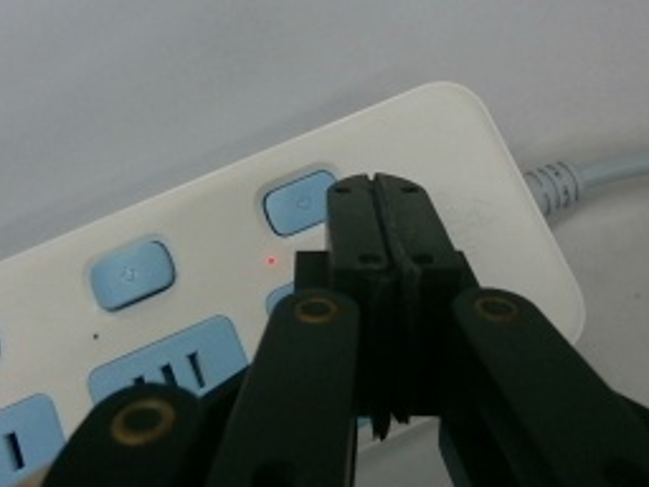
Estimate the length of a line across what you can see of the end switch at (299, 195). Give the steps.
Physical size: about 1.2 cm
Endpoints: (292, 177), (312, 227)
Size in the image = sqrt((312 - 292)^2 + (227 - 177)^2) = 54 px
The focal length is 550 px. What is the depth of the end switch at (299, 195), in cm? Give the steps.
Distance from the camera = focal length * physical size / size in the image = 550 * 1.2 / 54 = 12.2 cm
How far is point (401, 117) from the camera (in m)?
0.133
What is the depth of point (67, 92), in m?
0.165
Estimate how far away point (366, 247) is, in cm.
8.3
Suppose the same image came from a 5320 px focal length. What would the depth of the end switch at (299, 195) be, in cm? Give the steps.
Distance from the camera = focal length * physical size / size in the image = 5320 * 1.2 / 54 = 118.2 cm
